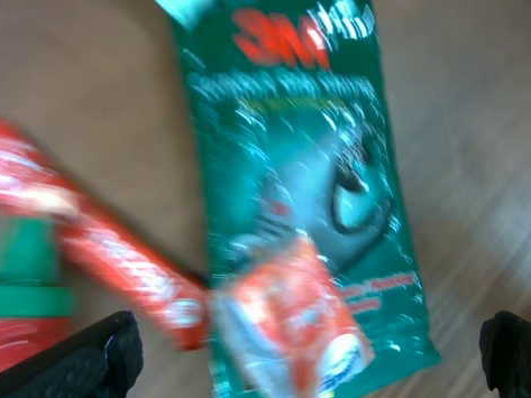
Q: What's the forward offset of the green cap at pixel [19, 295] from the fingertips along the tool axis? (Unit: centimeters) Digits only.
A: 4.1
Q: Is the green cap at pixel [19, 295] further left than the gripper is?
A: yes
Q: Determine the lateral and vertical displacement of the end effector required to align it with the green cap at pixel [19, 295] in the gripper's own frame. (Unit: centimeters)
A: left: 11.7, down: 2.4
